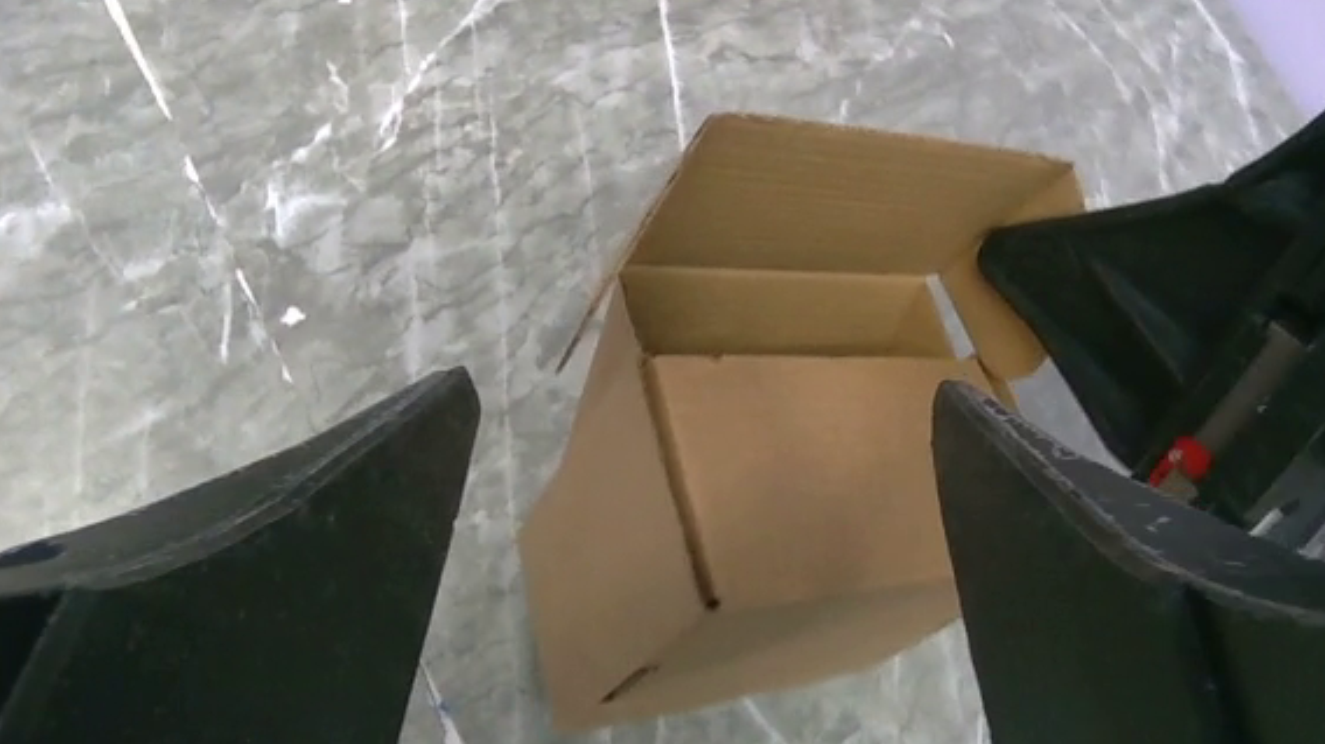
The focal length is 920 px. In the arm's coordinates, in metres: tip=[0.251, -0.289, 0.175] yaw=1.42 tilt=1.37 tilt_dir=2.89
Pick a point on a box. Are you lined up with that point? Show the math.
Box: pixel (731, 537)
Spot straight below the gripper: (489, 553)
Offset right in the picture ≈ 0.028 m
Offset up in the picture ≈ -0.012 m
Picture right, in the arm's axes = (cos(yaw), sin(yaw)) = (cos(1.42), sin(1.42)) = (0.150, 0.989)
Picture up, in the arm's axes = (-sin(yaw), cos(yaw)) = (-0.989, 0.150)
Move = offset right × picture right + offset up × picture up = 0.028 × (0.150, 0.989) + (-0.012) × (-0.989, 0.150) = (0.016, 0.026) m
New position = tip + move = (0.251, -0.289) + (0.016, 0.026) = (0.267, -0.263) m
Distance to move = √(0.016² + 0.026²) = 0.031 m
Lined up (within 0.02 m)? 0.031 ≥ 0.02, so no
